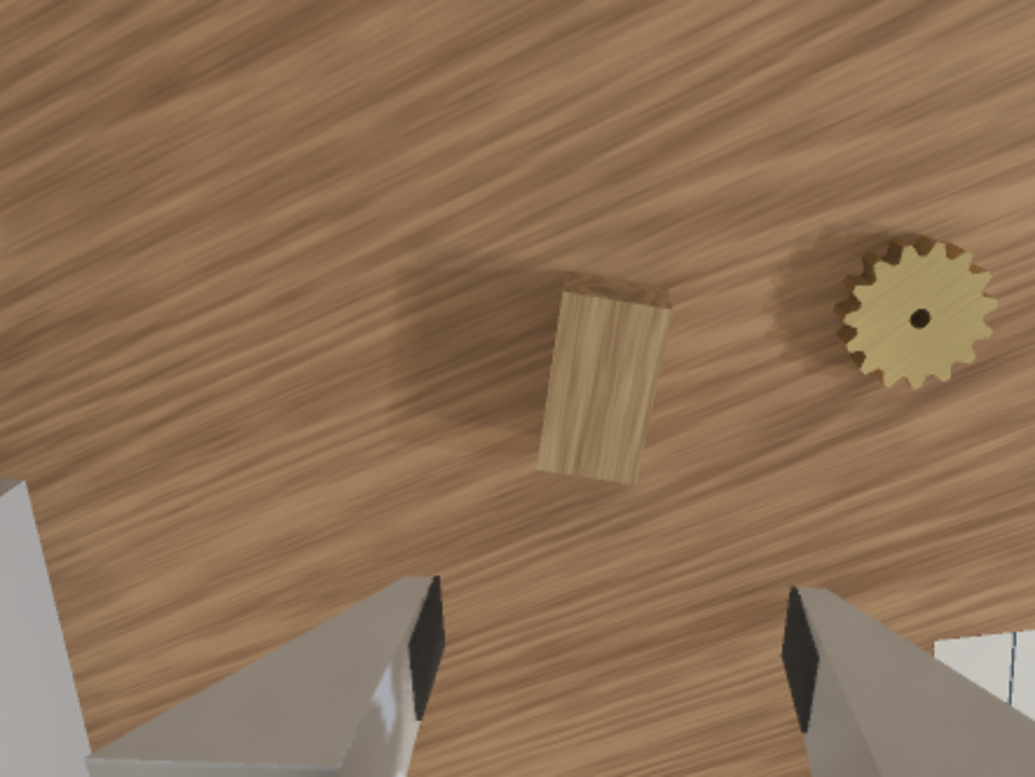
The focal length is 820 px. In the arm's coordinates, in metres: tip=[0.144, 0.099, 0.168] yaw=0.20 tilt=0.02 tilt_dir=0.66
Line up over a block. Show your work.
Block: at (602, 377)
Going straight down, the gripper lands at: (613, 416)
Offset right in the image ~ -0.004 m
Offset up in the image ~ 0.012 m
Image right, in the arm's axes = (cos(yaw), sin(yaw)) = (cos(0.20), sin(0.20)) = (0.980, 0.199)
Image up, in the arm's axes = (-sin(yaw), cos(yaw)) = (-0.199, 0.980)
Move = offset right * image right + offset up * image up = -0.004 * (0.980, 0.199) + 0.012 * (-0.199, 0.980) = (-0.006, 0.011) m
Target = tip + move = (0.144, 0.099) + (-0.006, 0.011) = (0.138, 0.110) m
Length of the move = sqrt((-0.006)**2 + 0.011**2) = 0.013 m
Lined up before moving (within 0.02 m)? 0.013 < 0.02, so yes
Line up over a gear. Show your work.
Gear: at (935, 321)
Going straight down, the gripper lands at: (613, 416)
Offset right in the image ~ 0.095 m
Offset up in the image ~ 0.027 m
Image right, in the arm's axes = (cos(yaw), sin(yaw)) = (cos(0.20), sin(0.20)) = (0.980, 0.199)
Image up, in the arm's axes = (-sin(yaw), cos(yaw)) = (-0.199, 0.980)
Move = offset right * image right + offset up * image up = 0.095 * (0.980, 0.199) + 0.027 * (-0.199, 0.980) = (0.088, 0.045) m
Target = tip + move = (0.144, 0.099) + (0.088, 0.045) = (0.232, 0.144) m
Length of the move = sqrt(0.088**2 + 0.045**2) = 0.099 m
Lined up before moving (within 0.02 m)? 0.099 >= 0.02, so no
